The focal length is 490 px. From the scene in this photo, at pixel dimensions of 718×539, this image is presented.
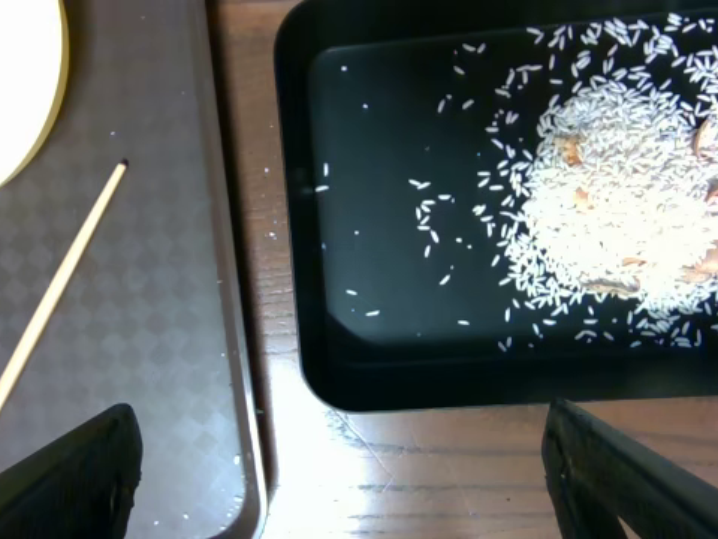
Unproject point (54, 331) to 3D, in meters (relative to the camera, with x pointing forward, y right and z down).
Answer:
(0.264, -0.172, 0.035)

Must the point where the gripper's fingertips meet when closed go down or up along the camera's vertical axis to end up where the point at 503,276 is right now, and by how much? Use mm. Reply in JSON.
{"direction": "up", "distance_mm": 31}

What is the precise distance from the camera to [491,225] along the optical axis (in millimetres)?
254

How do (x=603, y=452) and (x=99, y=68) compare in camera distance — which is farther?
(x=99, y=68)

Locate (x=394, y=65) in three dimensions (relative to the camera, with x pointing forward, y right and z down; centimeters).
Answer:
(24.6, 1.8, -10.3)

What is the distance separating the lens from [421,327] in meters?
0.26

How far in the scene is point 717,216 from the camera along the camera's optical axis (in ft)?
0.82

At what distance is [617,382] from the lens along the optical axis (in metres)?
0.25

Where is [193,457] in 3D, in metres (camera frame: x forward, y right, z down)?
(0.271, -0.094, 0.107)

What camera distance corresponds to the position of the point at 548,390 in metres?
0.25

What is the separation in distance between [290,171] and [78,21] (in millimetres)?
140

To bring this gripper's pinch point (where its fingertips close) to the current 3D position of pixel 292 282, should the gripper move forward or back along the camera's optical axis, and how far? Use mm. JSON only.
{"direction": "forward", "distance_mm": 142}

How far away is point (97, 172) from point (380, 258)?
159 mm

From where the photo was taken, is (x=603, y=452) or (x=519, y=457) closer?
(x=603, y=452)

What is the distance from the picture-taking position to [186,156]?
252 millimetres

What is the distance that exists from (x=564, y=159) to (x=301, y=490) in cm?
22.8

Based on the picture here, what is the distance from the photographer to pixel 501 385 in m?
0.25

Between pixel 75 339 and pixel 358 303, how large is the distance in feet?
0.53

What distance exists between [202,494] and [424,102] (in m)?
0.25

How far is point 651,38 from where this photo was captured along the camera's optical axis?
0.24m

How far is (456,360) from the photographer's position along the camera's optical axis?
263 mm

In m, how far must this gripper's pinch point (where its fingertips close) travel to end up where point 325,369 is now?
0.16

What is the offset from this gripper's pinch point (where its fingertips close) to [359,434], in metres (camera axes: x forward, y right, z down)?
(0.176, 0.006, 0.057)

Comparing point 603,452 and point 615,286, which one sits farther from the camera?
point 615,286

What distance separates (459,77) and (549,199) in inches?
3.02
